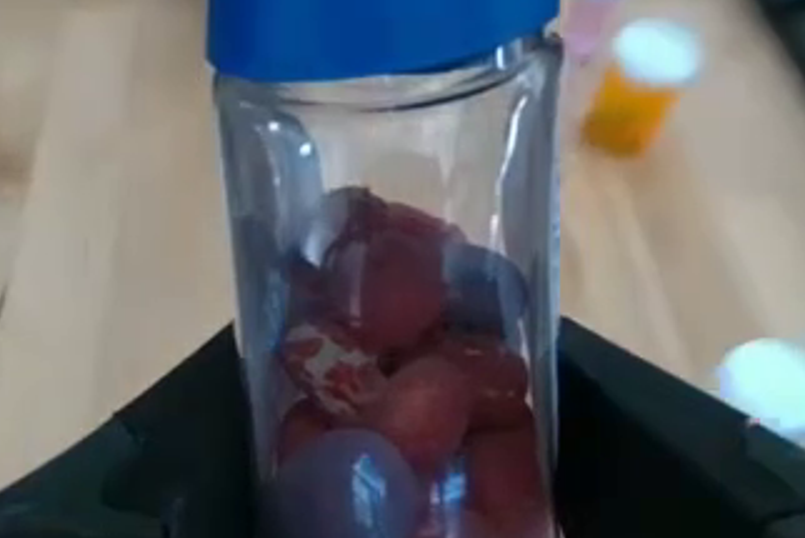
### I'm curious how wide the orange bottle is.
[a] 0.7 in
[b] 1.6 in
[b] 1.6 in

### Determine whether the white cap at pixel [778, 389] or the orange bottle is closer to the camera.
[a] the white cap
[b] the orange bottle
[a] the white cap

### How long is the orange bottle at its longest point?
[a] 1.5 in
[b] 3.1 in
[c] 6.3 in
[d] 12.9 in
[b] 3.1 in

